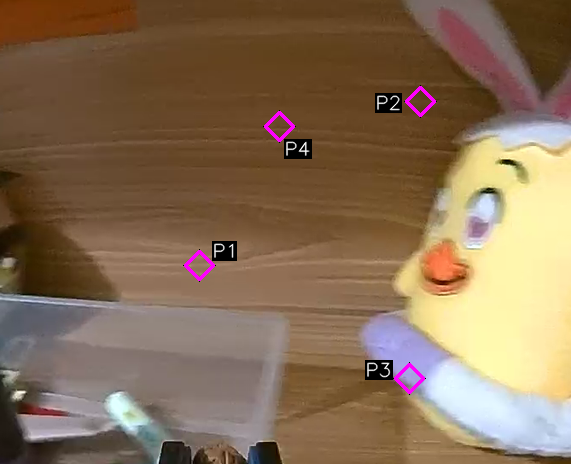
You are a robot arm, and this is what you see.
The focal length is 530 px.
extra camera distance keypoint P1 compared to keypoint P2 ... 62 mm
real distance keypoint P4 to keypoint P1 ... 122 mm
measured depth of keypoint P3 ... 232 mm
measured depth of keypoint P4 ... 347 mm
